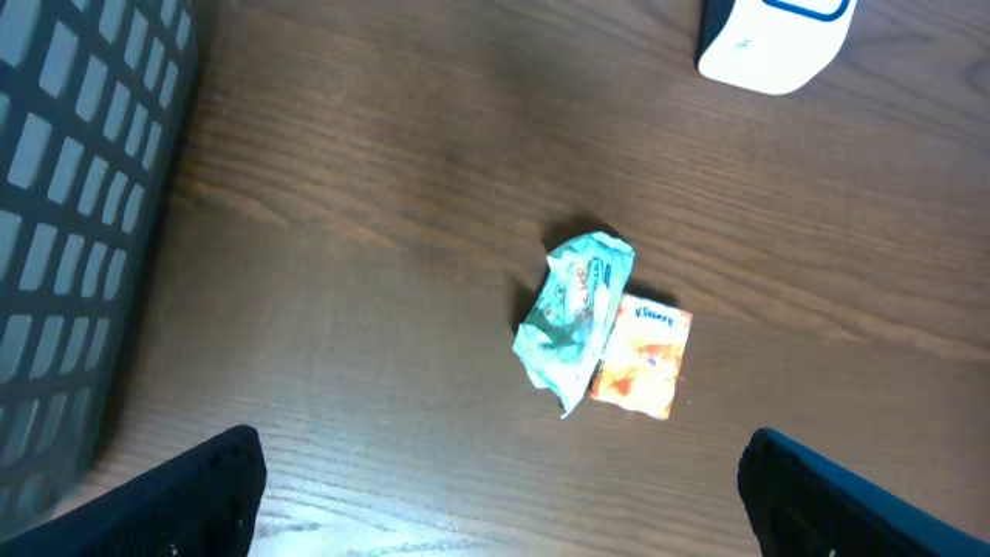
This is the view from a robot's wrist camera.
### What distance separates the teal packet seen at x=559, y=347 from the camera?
Depth: 0.314 m.

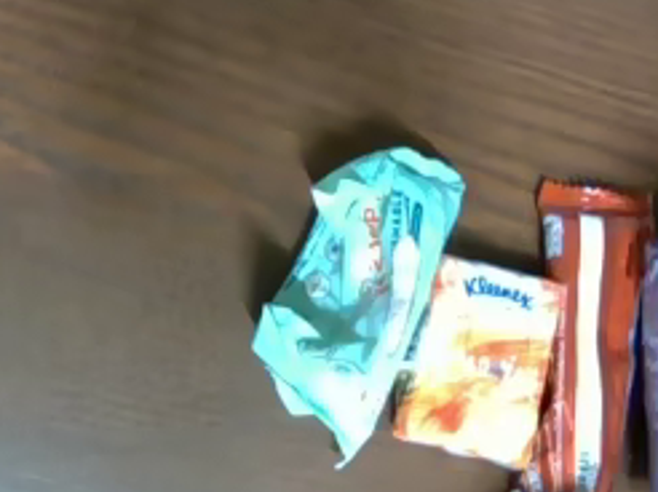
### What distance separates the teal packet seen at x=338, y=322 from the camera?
Depth: 0.314 m.

